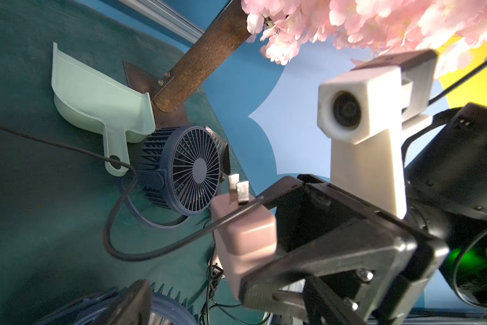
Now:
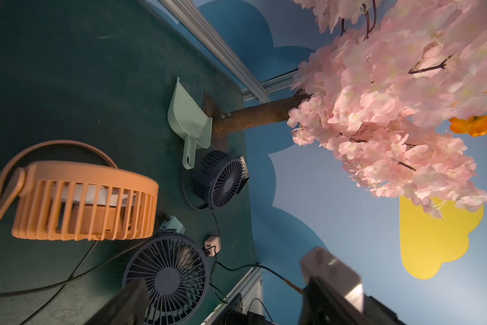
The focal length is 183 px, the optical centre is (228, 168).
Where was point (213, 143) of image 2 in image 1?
[167, 128]
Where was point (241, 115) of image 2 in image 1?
[183, 66]
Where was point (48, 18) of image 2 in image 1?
out of view
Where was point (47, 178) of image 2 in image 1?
out of view
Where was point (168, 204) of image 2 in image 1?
[116, 241]
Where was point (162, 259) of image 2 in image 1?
out of view
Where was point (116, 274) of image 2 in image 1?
out of view
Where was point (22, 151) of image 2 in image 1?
out of view
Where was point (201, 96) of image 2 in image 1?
[120, 68]
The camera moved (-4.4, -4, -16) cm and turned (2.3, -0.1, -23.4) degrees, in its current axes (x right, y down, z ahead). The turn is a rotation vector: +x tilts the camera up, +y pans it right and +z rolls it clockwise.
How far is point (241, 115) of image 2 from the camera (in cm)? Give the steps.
Same point in image 1: (183, 66)
Lens distortion: small, but non-square pixels can throw off triangulation
Depth by eye ≈ 48.0 cm
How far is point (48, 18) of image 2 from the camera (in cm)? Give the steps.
Same point in image 1: out of view, so can't triangulate
Depth by eye ≈ 23.8 cm
